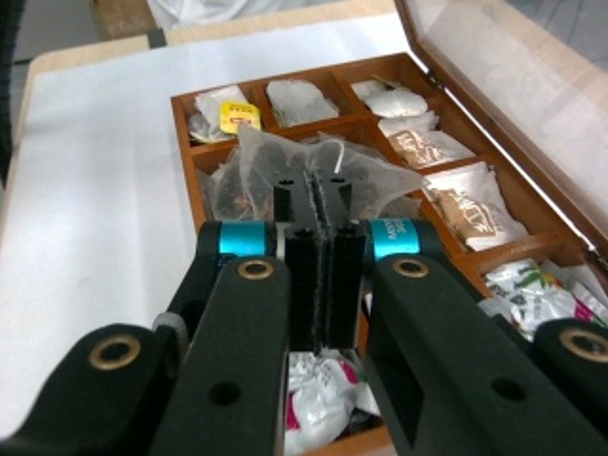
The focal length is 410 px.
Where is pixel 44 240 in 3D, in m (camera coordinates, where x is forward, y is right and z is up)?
(0.283, -0.187, -0.009)

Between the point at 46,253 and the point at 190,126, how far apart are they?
0.445 feet

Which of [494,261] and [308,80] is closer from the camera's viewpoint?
[494,261]

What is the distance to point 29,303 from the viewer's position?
253 mm

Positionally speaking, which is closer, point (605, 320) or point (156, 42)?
point (605, 320)

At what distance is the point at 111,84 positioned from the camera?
40.4 centimetres

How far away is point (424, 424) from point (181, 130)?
0.848 feet

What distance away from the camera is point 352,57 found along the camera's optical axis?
43.0 centimetres

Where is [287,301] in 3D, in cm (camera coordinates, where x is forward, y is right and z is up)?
(6.9, -0.3, -1.2)

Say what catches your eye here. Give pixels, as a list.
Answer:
- translucent teabag [304, 166]

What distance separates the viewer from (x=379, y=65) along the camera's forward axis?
0.33 m

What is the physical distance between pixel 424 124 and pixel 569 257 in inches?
4.88

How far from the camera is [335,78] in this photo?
0.31 meters

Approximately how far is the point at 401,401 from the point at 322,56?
0.42 meters

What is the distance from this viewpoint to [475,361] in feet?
0.19

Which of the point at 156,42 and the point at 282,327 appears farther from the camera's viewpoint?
the point at 156,42

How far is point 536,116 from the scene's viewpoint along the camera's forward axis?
0.707ft

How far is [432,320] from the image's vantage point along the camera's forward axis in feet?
0.21
